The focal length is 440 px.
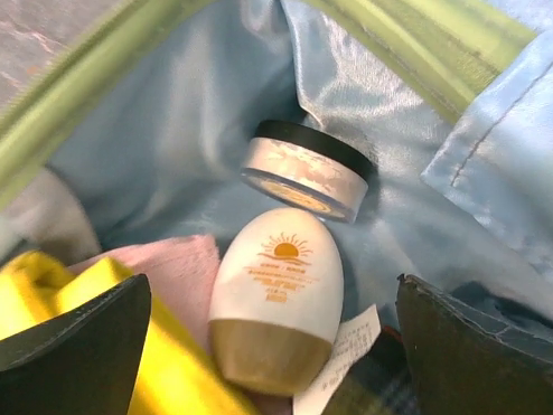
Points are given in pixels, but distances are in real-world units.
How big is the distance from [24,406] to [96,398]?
0.104 feet

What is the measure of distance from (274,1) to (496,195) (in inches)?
4.06

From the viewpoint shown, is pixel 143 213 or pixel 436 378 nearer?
pixel 436 378

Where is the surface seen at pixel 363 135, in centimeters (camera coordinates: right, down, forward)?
(3.9, -3.2, 19.7)

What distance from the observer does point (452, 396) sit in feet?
0.329

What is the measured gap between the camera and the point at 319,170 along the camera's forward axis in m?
0.196

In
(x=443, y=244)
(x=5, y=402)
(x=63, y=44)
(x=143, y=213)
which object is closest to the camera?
(x=5, y=402)

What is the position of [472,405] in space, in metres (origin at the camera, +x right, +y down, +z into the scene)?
(0.042, 0.042, 0.090)

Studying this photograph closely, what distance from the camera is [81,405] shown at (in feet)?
0.308

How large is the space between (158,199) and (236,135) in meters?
0.054

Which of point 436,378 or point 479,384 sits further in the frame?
point 436,378

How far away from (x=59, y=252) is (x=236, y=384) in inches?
3.70

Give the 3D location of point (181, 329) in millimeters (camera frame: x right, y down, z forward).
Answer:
(-40, 52, 182)

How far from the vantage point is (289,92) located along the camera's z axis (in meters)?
0.218

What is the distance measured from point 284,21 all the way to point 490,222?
0.107m

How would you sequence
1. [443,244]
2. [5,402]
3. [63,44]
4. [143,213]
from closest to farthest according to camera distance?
[5,402]
[443,244]
[143,213]
[63,44]

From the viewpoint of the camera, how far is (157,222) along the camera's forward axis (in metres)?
0.236

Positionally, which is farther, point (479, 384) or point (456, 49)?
point (456, 49)

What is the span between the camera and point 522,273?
0.177 m

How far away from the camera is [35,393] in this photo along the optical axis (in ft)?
0.251

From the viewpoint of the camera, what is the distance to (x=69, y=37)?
0.921 ft

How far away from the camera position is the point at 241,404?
176 millimetres

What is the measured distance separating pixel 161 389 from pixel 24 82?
222mm
